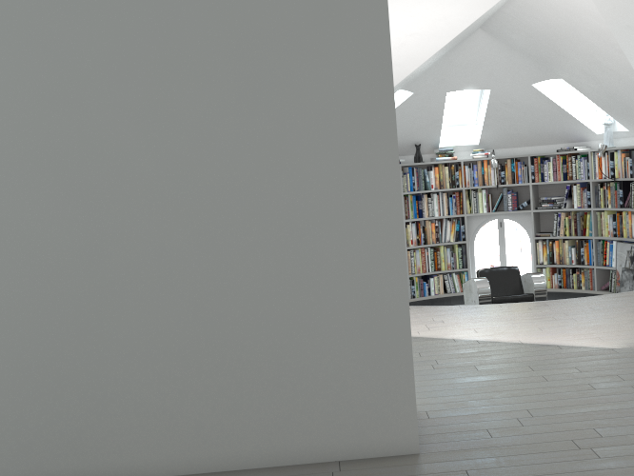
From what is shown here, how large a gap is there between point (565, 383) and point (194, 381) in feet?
7.20

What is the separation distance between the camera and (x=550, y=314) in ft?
22.5

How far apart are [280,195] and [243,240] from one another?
0.25 metres

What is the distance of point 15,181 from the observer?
3696 mm

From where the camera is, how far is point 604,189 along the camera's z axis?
10.8m

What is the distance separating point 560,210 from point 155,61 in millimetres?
8686

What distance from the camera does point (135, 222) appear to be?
12.2 feet

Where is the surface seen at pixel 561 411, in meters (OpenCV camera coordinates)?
(1.24, 0.88, 4.20)

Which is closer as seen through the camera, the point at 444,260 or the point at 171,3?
the point at 171,3

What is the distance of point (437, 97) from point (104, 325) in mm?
7897

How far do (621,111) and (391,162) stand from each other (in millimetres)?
7294

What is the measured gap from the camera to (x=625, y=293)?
7.57 meters

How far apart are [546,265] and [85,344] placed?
8876mm

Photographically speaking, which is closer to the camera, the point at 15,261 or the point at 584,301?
the point at 15,261

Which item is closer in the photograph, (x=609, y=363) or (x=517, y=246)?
(x=609, y=363)

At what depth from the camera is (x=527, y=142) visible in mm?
11783

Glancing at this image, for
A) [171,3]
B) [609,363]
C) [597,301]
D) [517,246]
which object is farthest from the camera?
[517,246]

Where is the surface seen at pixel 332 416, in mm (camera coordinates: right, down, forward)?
(71, 799, 3763)

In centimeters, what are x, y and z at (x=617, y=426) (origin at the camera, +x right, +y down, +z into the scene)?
(141, 89, 388)

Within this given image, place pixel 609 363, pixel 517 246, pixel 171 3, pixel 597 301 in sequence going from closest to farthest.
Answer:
pixel 171 3, pixel 609 363, pixel 597 301, pixel 517 246

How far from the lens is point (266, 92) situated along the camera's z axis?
3.66 metres

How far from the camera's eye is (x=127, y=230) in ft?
12.2

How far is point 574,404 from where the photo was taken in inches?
170
